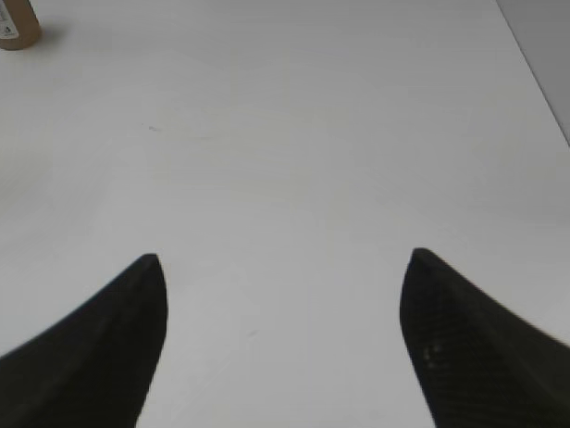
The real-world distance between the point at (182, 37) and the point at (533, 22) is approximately 40.4 cm.
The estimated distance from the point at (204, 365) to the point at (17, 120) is 31.0 cm.
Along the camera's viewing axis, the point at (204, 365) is 31.4 cm out.
